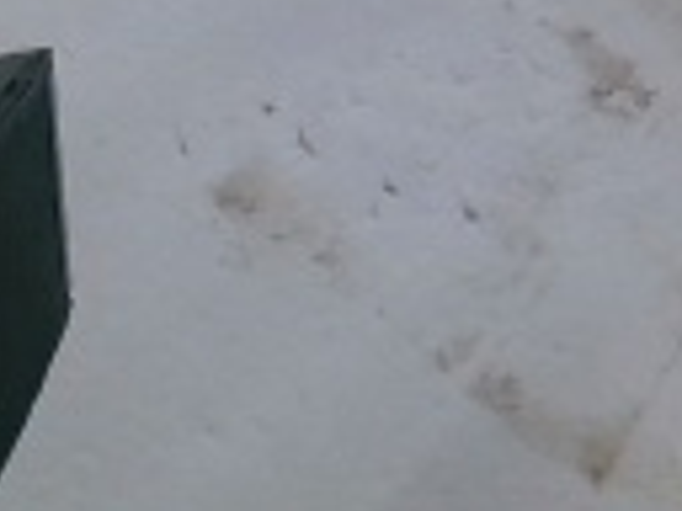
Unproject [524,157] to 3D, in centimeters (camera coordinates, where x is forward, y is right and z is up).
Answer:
(20.5, 3.2, 1.8)

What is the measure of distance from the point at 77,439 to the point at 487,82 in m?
0.097

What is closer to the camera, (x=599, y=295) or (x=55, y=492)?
(x=55, y=492)

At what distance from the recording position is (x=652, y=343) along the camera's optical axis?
0.190m

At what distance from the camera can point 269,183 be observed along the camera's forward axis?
19.3cm

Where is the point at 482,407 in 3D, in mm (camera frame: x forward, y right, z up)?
(179, 21, -22)

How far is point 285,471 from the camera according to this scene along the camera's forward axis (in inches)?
6.67

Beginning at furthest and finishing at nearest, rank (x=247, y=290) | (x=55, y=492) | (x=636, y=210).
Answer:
(x=636, y=210) > (x=247, y=290) > (x=55, y=492)

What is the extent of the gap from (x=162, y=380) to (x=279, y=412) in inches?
0.70

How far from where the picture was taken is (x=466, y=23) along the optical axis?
8.61 inches

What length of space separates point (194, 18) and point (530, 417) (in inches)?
3.63

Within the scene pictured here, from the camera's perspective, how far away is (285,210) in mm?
191

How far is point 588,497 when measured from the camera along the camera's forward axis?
0.175 m

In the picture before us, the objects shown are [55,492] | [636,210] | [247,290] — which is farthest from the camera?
[636,210]

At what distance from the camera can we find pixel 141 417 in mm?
170

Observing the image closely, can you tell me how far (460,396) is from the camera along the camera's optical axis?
18.0cm

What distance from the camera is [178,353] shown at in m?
0.176

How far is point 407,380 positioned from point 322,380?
0.043 feet

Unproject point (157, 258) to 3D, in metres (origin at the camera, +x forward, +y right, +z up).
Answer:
(0.183, -0.029, 0.000)

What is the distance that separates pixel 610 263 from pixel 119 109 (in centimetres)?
8.7

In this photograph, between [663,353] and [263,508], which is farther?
[663,353]

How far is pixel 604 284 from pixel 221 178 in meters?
0.066
